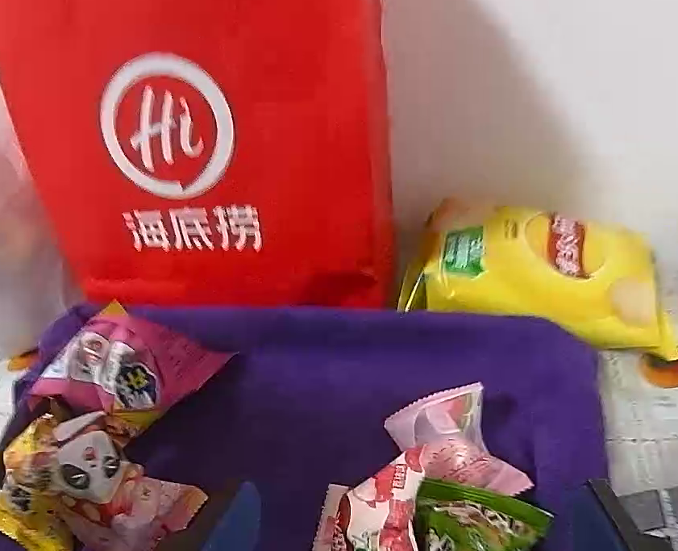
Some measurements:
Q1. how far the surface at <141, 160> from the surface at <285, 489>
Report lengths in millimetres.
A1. approximately 198 mm

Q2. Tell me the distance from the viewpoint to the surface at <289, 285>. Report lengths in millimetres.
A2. approximately 298 mm

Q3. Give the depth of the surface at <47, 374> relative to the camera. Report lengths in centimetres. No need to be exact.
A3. approximately 23 cm

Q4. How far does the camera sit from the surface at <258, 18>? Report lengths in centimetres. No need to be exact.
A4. approximately 21 cm

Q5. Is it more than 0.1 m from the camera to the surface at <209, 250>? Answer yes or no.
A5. yes

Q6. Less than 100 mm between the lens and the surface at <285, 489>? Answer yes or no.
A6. no

